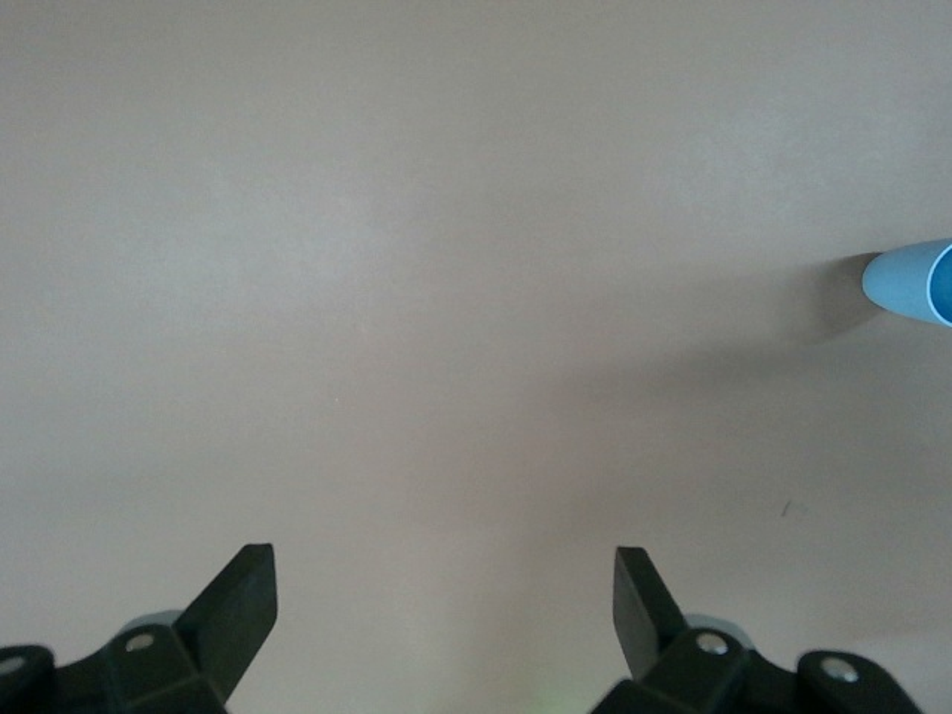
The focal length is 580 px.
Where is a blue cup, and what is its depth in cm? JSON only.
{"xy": [908, 281], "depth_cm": 49.8}
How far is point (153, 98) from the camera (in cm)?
54.9
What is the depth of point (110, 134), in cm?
55.5
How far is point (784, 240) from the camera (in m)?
0.570
